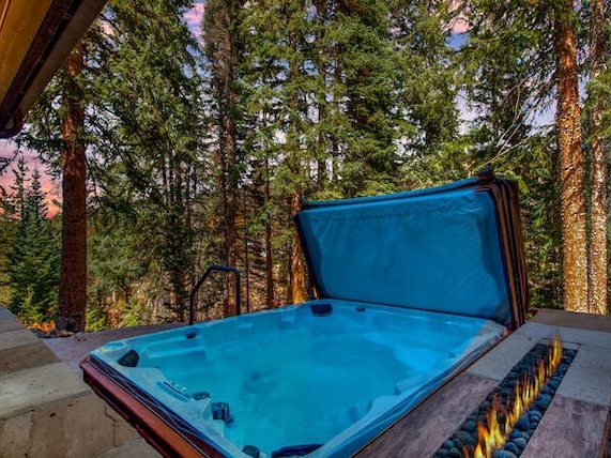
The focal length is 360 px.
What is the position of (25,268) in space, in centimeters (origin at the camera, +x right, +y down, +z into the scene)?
(-1318, 183, 1698)

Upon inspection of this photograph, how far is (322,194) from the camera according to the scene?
7225 mm

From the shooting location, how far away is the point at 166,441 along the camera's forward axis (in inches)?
63.4

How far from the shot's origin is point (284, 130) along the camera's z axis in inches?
306

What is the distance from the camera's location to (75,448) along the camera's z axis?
4.46 feet

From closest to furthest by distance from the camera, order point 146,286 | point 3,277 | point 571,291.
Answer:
point 571,291
point 146,286
point 3,277

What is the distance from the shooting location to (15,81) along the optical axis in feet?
6.58

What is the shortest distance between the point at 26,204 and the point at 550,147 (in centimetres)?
2430

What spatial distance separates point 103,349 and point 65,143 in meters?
3.69

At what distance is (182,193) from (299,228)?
483 cm

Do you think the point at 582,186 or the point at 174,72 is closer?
the point at 582,186

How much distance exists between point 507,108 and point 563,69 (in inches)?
51.3

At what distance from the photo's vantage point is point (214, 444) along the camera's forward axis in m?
1.45

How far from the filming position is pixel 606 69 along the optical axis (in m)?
4.71

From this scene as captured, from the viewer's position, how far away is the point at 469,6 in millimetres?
5843

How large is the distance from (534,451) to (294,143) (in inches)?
268

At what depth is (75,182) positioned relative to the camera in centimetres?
520

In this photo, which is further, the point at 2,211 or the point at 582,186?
the point at 2,211

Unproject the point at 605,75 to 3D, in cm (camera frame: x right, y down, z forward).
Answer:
(378, -194, 453)

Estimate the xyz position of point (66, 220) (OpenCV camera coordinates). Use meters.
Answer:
(-3.41, -0.12, 5.15)

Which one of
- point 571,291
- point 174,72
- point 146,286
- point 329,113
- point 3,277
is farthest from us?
point 3,277

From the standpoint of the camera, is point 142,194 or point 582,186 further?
point 142,194

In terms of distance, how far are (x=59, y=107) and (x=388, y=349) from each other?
16.9ft
